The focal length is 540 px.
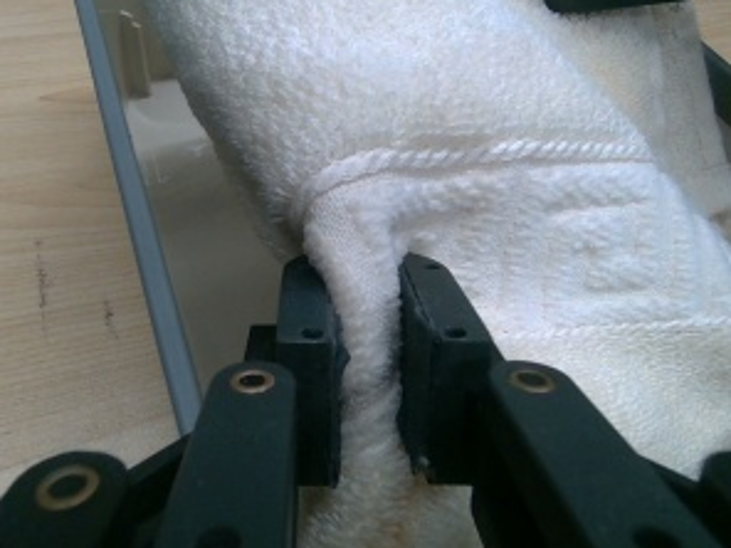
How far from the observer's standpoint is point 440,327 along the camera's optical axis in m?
0.08

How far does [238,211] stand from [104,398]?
90 mm

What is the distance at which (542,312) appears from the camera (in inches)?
4.77

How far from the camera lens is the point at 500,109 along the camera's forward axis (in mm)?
115

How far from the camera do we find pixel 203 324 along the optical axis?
18.9 cm

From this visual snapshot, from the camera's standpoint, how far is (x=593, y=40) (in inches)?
6.74

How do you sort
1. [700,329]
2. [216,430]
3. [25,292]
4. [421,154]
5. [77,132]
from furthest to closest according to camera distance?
[77,132] → [25,292] → [700,329] → [421,154] → [216,430]

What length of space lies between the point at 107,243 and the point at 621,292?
173mm

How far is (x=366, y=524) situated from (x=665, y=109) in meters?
0.16

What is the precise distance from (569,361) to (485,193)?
39 millimetres

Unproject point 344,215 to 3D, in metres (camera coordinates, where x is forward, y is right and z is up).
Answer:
(0.095, -0.004, 0.010)

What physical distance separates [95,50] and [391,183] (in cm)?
8.2

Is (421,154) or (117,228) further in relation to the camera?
(117,228)

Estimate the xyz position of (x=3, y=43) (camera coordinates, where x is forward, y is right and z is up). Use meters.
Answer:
(0.242, -0.177, 0.114)

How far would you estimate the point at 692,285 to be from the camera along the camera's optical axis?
0.13 meters

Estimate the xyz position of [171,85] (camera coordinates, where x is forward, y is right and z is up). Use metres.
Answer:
(0.246, -0.093, 0.090)

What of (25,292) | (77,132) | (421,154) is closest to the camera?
(421,154)

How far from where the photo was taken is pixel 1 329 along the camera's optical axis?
0.560 feet

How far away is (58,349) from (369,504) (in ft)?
0.44

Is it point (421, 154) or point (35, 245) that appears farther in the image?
point (35, 245)

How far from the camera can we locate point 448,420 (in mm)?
81

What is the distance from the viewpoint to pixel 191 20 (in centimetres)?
9.5

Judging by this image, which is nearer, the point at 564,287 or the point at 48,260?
the point at 564,287
